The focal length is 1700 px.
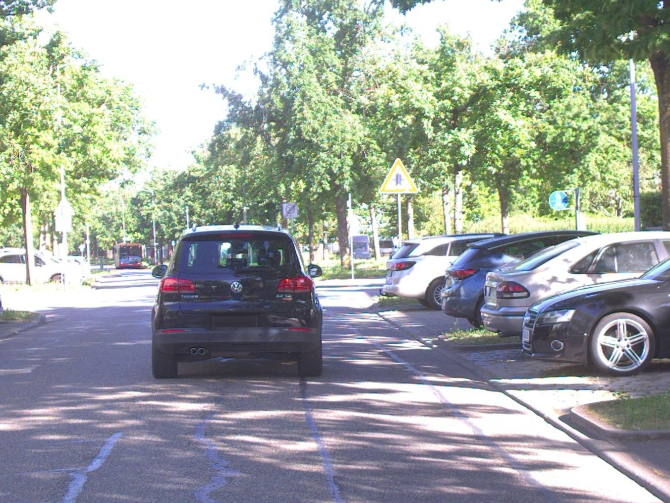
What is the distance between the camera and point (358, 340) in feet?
81.9

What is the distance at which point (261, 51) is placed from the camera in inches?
2516

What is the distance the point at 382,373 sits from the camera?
18899mm

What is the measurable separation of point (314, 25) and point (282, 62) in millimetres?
1833

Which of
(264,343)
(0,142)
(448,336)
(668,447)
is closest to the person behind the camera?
(668,447)

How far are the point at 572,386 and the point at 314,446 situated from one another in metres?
4.99

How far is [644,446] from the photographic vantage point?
12.1 meters

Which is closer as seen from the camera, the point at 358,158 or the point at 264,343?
the point at 264,343

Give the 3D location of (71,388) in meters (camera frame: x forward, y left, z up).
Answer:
(17.87, 2.78, -1.43)

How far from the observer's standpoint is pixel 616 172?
2244 inches

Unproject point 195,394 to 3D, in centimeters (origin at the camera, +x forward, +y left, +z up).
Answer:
(1659, 136, -138)

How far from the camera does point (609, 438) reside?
1276 centimetres

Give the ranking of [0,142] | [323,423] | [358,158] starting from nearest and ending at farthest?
[323,423]
[0,142]
[358,158]

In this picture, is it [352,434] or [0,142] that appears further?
[0,142]

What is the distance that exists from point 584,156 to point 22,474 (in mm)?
49726

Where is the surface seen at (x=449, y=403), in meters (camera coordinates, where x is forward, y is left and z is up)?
(15.68, -1.05, -1.39)

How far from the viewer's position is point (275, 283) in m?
17.3

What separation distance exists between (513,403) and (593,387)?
1.14m

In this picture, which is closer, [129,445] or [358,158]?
[129,445]

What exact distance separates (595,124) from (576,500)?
46100 millimetres

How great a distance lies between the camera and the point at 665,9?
846 inches

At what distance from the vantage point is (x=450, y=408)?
15.1 meters

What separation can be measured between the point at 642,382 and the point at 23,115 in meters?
23.0
